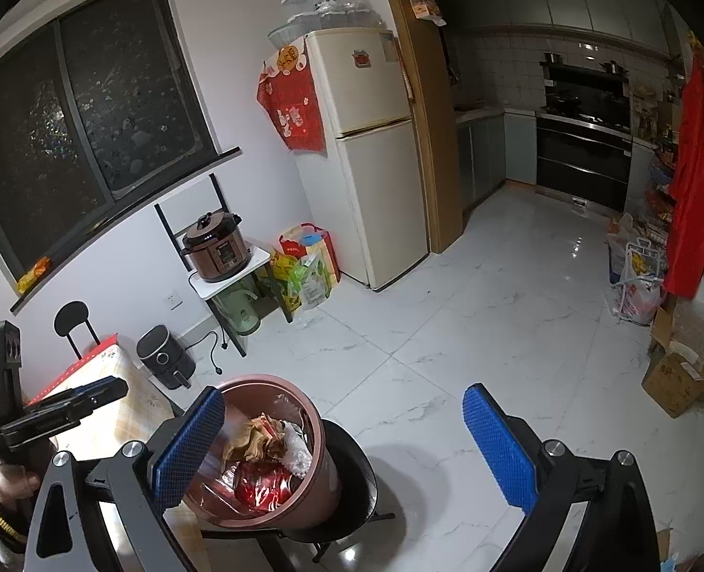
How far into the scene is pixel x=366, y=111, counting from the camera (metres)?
1.14 metres.
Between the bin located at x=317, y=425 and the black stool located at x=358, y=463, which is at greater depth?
The black stool.
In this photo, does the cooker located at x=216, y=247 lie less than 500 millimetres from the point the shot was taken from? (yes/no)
No.
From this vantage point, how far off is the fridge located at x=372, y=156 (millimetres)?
1255 millimetres.
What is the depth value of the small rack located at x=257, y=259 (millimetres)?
1359 millimetres.
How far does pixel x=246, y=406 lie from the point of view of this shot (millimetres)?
471 millimetres.
